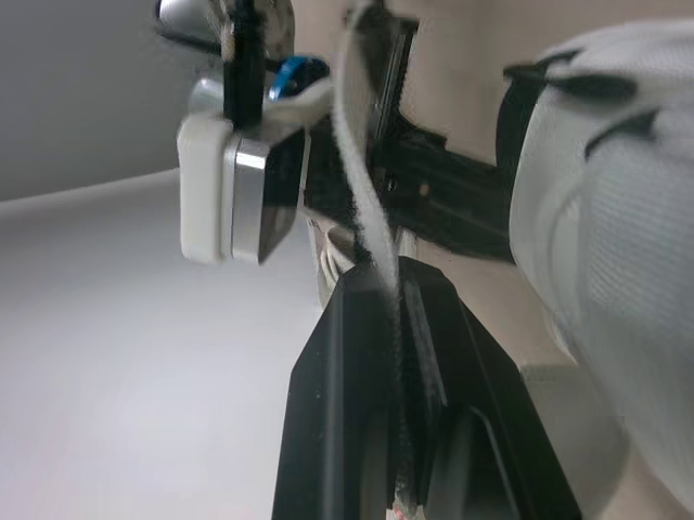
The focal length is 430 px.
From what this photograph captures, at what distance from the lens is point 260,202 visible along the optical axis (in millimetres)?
128

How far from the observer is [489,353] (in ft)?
0.211

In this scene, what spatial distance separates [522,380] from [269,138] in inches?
4.04

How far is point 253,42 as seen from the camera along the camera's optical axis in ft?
0.454

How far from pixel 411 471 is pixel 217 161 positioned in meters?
0.098

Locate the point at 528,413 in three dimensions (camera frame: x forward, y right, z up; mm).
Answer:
(59, 25, -21)

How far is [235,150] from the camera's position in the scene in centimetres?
12.4

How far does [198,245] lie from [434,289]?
9.1 centimetres

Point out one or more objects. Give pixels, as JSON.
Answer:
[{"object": "white fabric strap", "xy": [362, 206]}]

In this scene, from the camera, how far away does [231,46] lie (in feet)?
0.442

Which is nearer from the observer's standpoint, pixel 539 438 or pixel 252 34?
pixel 539 438

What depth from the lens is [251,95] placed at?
0.141 meters

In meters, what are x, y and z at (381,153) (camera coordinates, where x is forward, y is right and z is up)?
(0.161, 0.012, 0.040)

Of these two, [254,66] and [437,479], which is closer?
[437,479]

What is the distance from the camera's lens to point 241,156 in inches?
4.88

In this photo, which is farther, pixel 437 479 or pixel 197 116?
pixel 197 116

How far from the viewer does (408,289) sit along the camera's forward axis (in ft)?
0.239

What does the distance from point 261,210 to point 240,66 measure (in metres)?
0.049
